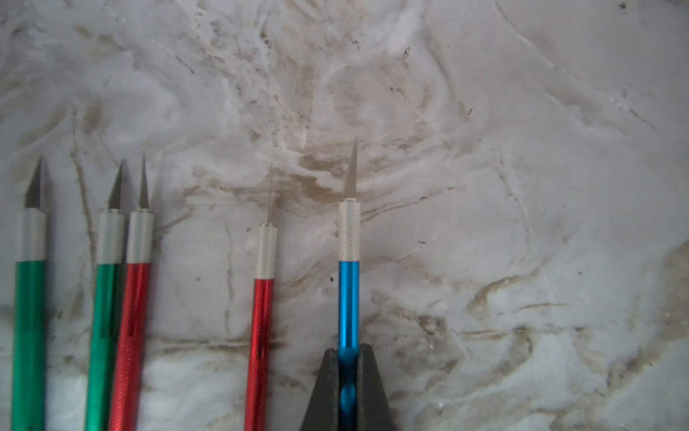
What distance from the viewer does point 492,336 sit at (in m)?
0.097

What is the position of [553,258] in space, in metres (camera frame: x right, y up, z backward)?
(0.088, -0.013, -0.099)

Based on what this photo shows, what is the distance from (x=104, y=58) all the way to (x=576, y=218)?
218 millimetres

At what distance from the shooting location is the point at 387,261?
10.1cm

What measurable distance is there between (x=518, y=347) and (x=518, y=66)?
112mm

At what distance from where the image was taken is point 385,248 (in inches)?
3.98

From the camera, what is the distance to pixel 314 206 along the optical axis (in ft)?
0.339

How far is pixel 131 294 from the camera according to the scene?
3.85 inches

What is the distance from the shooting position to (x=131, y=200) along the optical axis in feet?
0.345

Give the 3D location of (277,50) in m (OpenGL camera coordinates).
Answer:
(-0.029, 0.074, -0.110)

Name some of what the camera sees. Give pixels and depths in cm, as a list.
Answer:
- marble tabletop [522,187]: 10.2 cm
- blue knife [349,295]: 9.3 cm

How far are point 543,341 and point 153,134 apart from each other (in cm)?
18.4

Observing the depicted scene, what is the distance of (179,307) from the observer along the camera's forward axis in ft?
0.330

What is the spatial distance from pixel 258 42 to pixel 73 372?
0.153 m

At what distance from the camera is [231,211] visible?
0.341 feet
